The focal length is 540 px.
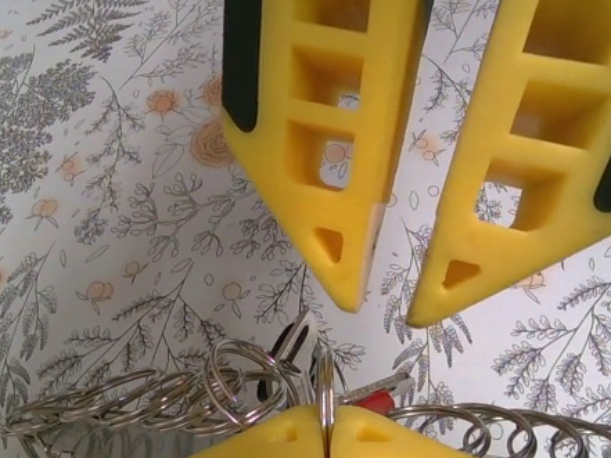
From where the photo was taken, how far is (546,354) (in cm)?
21.9

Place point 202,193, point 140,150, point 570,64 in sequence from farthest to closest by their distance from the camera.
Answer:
point 140,150
point 202,193
point 570,64

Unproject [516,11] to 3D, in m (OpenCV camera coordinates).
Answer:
(0.027, -0.028, 0.069)

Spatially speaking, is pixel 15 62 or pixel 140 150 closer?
pixel 140 150

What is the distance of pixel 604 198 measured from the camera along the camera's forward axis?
74 mm

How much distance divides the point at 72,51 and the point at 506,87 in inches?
14.65

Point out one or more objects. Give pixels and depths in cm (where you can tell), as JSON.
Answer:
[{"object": "floral counter", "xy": [33, 180], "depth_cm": 31.5}, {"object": "keyring", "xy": [166, 403]}, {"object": "red key", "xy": [377, 397]}]

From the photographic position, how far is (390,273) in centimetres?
25.0

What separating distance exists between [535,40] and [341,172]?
0.20m

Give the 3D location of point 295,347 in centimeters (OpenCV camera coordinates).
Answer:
(-0.4, 5.1, 23.0)

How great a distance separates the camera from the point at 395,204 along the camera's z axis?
270 mm

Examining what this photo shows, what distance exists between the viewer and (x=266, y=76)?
0.08m

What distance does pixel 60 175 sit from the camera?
315 millimetres

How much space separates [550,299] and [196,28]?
0.932 ft

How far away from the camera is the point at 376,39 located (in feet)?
0.25

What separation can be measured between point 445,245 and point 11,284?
0.856 feet

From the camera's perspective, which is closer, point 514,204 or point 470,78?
point 514,204

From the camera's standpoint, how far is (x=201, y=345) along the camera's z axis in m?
0.24
